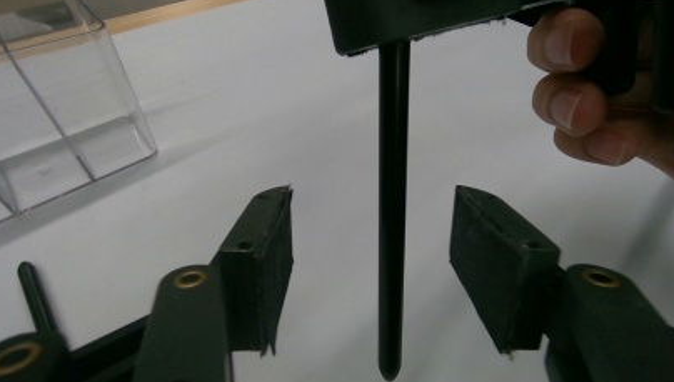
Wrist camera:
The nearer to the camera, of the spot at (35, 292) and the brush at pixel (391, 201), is the brush at pixel (391, 201).
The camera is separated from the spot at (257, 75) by 31.7cm.
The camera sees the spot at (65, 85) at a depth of 18.3cm.
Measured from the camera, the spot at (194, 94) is 29.5cm away.
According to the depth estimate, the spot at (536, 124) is 28.1cm from the camera.
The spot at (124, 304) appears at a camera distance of 17.4cm.
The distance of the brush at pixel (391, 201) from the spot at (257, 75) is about 27.5cm.
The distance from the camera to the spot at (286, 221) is 9.3cm.
